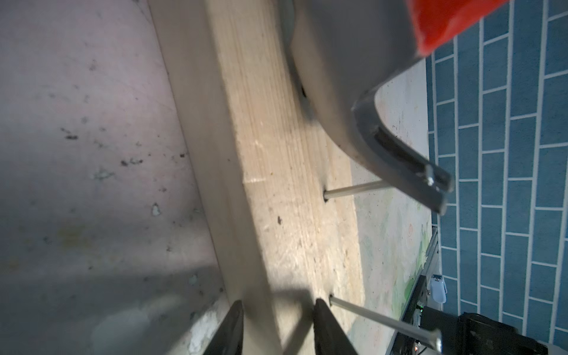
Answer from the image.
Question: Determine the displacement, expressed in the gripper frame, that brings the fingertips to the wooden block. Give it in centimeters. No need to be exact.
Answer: left: 0, up: 6, forward: 1

